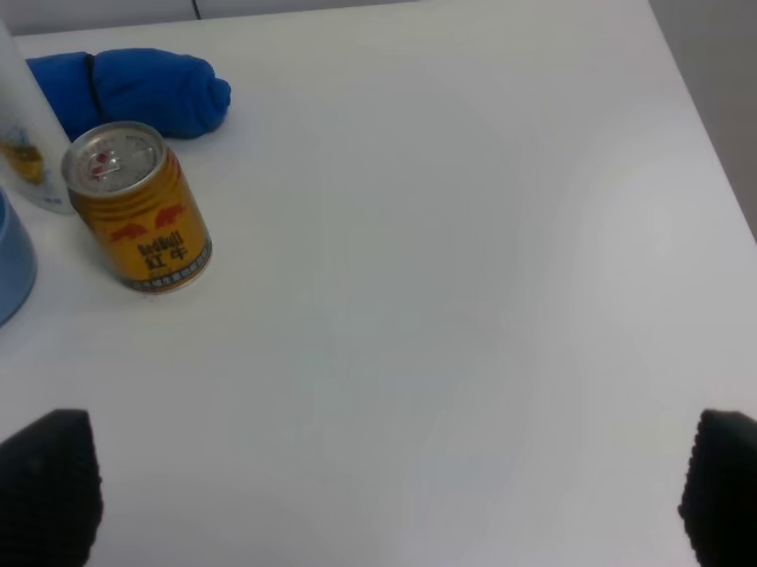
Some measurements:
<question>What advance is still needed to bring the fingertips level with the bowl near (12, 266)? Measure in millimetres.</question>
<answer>That'd be 328 millimetres.</answer>
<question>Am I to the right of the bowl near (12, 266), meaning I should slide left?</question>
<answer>yes</answer>
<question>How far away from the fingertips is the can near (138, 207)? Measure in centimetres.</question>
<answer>33 centimetres in a straight line.</answer>
